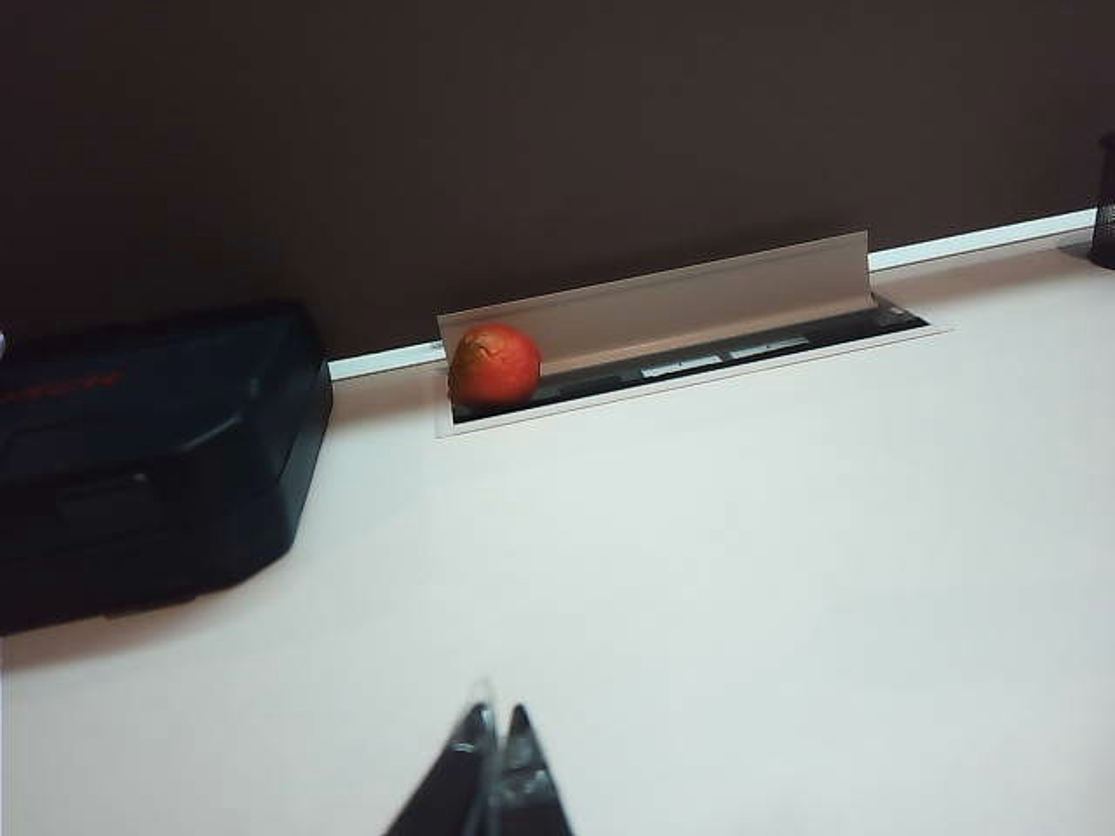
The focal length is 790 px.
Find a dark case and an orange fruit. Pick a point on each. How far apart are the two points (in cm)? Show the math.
Dark case: at (148, 453), depth ≈ 39.6 cm
Orange fruit: at (497, 366), depth ≈ 58.0 cm
Offset in the image plane ≈ 16.6 cm
Depth offset = 58.0 − 39.6 = 18.4 cm
Total distance = √(offset in the image plane² + depth offset²) = √(16.6² + 18.4²) = 24.8 cm
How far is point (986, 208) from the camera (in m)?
0.713
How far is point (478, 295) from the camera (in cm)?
66.0
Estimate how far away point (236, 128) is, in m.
0.570
